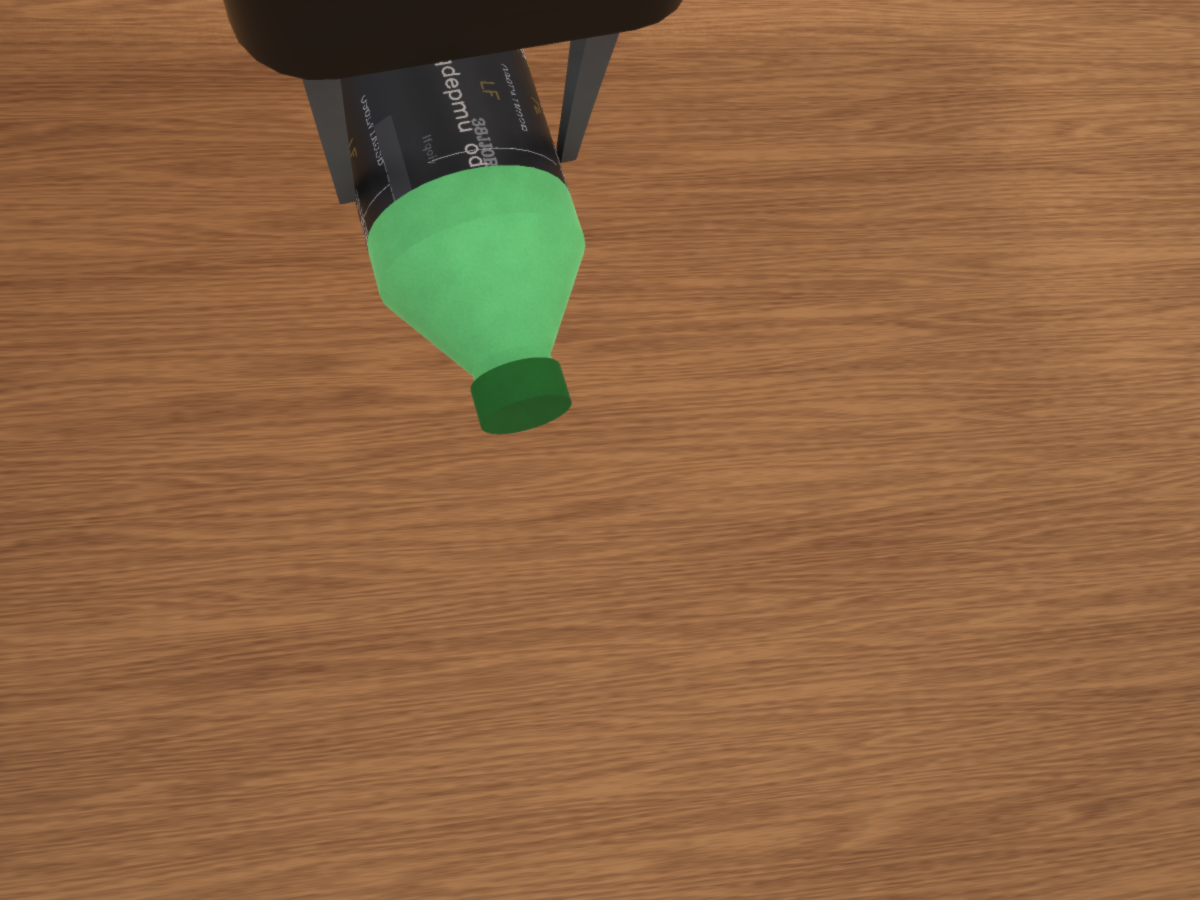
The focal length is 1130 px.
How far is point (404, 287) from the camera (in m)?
0.352
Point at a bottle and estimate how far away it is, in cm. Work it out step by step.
Position in the image: (470, 223)
Edge pixels: (373, 270), (576, 216)
Size in pixels = √((576 - 373)² + (270 - 216)²) = 210 px
True size ≈ 6.7 cm
Depth = focal length × true size / size in pixels = 1130 × 6.7 / 210 = 36.1 cm
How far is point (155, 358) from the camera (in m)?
1.182
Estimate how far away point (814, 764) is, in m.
1.139
